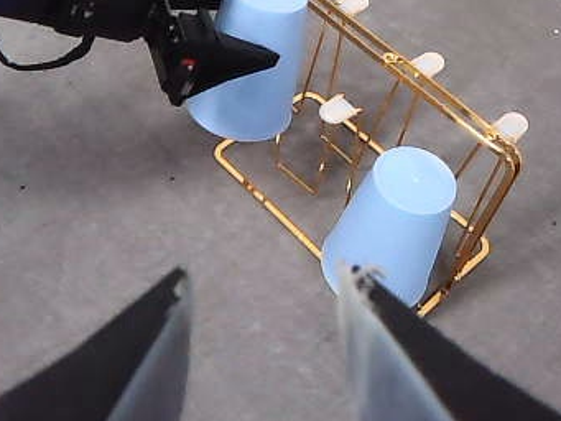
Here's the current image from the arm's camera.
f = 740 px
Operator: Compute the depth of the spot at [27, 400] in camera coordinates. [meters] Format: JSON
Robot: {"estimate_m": 0.085}
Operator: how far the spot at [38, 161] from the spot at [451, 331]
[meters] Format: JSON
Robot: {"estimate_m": 0.365}
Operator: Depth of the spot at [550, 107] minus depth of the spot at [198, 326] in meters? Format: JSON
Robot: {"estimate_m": 0.182}
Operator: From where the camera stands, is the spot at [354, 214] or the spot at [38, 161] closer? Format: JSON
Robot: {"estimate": "spot at [354, 214]"}
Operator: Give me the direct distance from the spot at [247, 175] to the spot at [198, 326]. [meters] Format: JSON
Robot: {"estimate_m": 0.147}
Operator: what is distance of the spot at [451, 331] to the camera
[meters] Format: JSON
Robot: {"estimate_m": 0.590}
